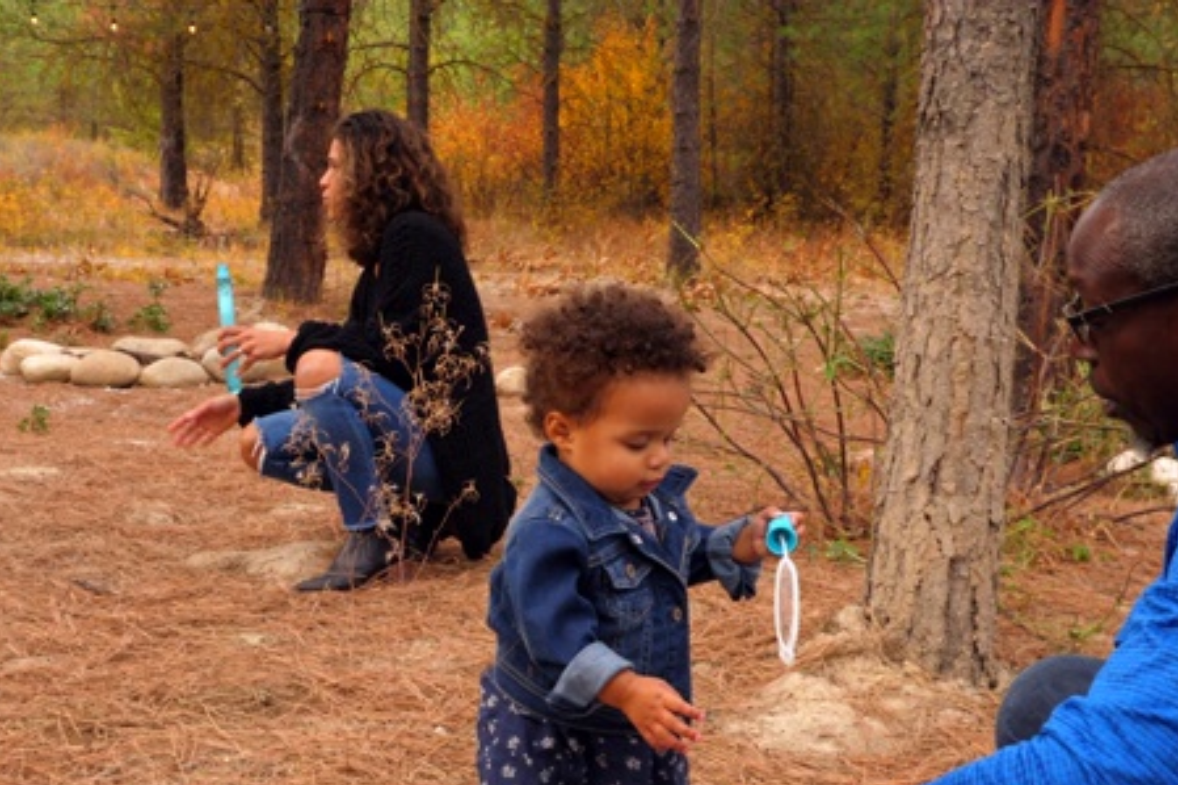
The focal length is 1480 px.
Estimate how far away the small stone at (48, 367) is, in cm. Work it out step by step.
Edges: (19, 363), (76, 361)
Physical span: about 33.7 cm
Apparent span = sqrt((76 - 19)^2 + (363 - 361)^2) = 57 px
Depth = focal length * physical span / apparent span = 1480 * 33.7 / 57 = 875.0 cm
